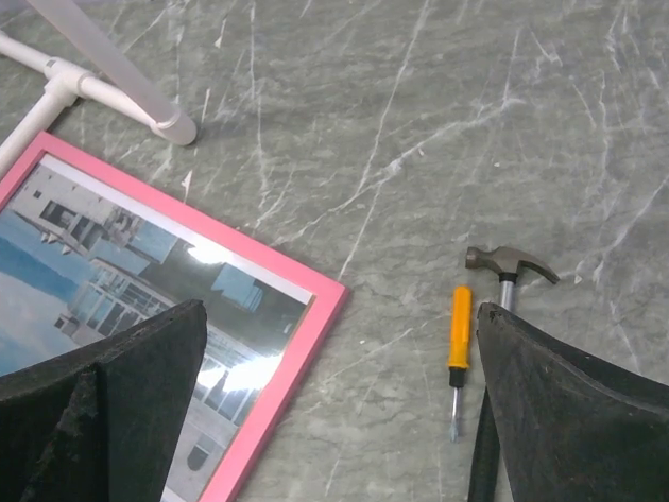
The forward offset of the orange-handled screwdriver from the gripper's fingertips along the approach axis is 97 millimetres.
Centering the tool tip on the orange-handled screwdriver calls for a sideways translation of 89 millimetres to the right.
